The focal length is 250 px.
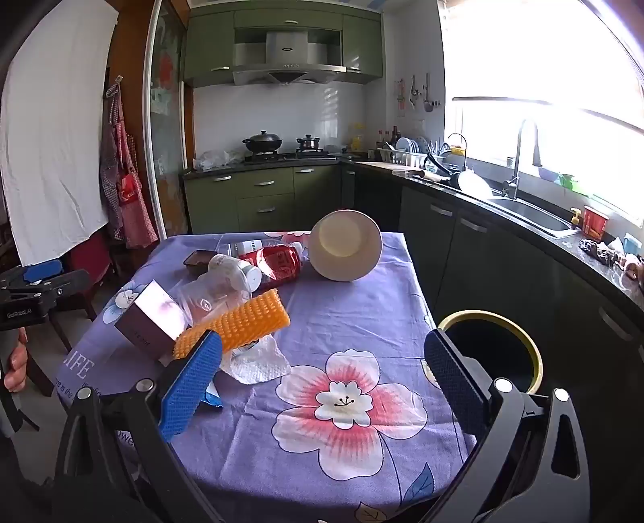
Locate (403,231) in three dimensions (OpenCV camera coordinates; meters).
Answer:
(0.433, -0.177, 1.236)

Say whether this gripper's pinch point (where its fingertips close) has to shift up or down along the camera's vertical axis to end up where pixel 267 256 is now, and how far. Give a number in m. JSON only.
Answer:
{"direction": "up", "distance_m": 0.052}

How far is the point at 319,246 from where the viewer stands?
45.1 centimetres

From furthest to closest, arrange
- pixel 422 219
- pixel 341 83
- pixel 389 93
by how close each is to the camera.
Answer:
pixel 341 83 > pixel 389 93 > pixel 422 219

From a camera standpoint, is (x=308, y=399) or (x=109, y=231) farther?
(x=109, y=231)

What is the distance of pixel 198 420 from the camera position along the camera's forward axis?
213 millimetres

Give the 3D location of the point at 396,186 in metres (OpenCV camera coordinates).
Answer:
(0.400, -0.413, 1.213)

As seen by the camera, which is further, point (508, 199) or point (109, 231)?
point (109, 231)

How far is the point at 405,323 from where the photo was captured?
1.172 ft

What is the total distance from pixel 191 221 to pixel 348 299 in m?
1.824

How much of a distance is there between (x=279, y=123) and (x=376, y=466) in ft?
8.127

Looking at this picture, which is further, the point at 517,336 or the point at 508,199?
the point at 508,199

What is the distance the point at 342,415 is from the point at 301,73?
2.296 meters

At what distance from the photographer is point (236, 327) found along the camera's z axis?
254 millimetres

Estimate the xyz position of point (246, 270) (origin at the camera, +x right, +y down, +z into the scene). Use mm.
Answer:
(-106, 7, 351)

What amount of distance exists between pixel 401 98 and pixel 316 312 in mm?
2138

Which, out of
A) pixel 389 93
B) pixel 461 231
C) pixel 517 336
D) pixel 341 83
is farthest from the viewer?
pixel 341 83

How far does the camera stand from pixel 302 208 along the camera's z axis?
2017mm

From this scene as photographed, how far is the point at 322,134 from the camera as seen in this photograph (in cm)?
222.2

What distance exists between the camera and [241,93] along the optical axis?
183.7cm

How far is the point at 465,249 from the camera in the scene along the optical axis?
82.4cm

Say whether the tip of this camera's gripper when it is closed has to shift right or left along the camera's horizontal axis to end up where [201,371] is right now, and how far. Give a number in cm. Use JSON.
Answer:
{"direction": "left", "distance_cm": 4.9}

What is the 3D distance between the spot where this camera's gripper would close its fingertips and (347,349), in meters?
0.207

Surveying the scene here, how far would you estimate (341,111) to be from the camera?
7.090 feet

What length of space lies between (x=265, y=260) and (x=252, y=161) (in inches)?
71.06

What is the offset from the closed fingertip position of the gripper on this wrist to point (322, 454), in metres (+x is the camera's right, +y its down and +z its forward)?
(0.001, 0.147, 0.062)

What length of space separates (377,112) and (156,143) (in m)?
1.893
